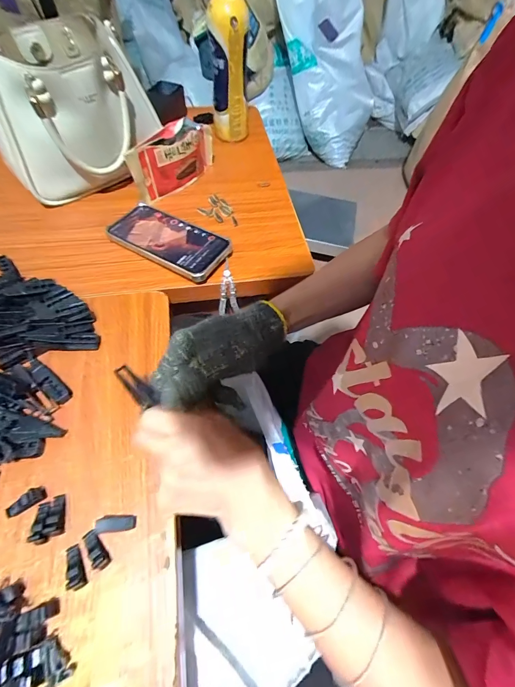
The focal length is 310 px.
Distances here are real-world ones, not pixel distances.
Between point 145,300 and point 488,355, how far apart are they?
359 mm

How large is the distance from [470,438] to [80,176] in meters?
0.55

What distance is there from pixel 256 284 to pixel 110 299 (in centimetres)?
18.8

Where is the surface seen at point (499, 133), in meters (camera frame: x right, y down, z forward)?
(0.122, -0.106, 0.157)

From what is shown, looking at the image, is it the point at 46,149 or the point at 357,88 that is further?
the point at 357,88

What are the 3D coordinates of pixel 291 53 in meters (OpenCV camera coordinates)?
(0.140, -1.188, 1.276)

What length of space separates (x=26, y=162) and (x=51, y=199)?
5.4cm

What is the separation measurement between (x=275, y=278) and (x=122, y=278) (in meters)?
0.20

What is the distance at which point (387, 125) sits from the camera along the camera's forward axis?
182.8 centimetres

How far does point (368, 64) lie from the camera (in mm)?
1650

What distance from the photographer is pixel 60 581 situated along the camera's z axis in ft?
0.81

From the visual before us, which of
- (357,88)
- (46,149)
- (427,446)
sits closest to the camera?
(427,446)

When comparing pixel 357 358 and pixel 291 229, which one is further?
pixel 291 229

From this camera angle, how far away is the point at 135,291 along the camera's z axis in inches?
15.65

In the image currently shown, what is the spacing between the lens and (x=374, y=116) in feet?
5.96

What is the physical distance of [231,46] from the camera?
0.47 meters

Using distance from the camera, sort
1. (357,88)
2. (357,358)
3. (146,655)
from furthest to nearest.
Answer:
(357,88) → (146,655) → (357,358)

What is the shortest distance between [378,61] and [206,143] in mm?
1812

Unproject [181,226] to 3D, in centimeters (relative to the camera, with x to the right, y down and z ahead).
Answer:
(-10.8, -16.7, 44.1)

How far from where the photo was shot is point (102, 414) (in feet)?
1.03

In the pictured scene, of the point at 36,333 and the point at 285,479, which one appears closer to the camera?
the point at 285,479

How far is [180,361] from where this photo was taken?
0.904ft

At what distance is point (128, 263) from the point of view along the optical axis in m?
0.42
